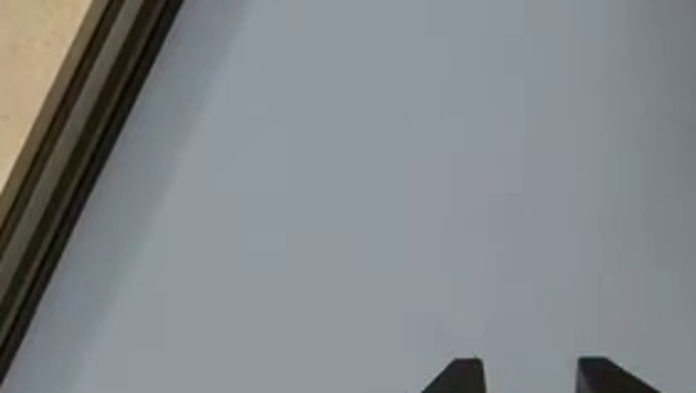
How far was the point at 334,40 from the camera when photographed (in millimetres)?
280

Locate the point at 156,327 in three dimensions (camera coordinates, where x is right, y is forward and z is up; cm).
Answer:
(-6.6, 29.1, -4.7)

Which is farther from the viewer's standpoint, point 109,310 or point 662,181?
point 109,310

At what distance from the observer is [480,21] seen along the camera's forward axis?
26.2cm

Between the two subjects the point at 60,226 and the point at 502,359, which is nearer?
the point at 502,359

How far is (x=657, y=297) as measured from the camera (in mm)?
229

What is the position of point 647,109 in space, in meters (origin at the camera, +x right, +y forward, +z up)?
(0.092, 0.238, 0.027)

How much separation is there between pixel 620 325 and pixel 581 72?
80 millimetres

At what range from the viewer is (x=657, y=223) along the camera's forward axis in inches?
9.13

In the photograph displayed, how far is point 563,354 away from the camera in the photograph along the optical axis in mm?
237

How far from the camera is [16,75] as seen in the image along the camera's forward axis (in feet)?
4.45

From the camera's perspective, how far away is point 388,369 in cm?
25.7

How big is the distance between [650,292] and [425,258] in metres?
0.07

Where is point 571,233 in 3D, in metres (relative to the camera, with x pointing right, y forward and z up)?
(0.069, 0.241, -0.011)

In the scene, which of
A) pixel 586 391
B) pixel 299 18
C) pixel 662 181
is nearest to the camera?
pixel 586 391

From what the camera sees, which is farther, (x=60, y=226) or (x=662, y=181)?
(x=60, y=226)

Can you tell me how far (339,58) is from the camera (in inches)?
10.98

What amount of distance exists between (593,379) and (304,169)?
0.19 meters

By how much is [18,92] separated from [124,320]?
1.16 meters

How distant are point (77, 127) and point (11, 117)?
3.749ft

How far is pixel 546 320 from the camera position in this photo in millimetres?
240

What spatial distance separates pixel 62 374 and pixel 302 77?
0.455 feet

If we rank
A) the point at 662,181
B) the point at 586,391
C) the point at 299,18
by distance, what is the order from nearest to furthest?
the point at 586,391, the point at 662,181, the point at 299,18
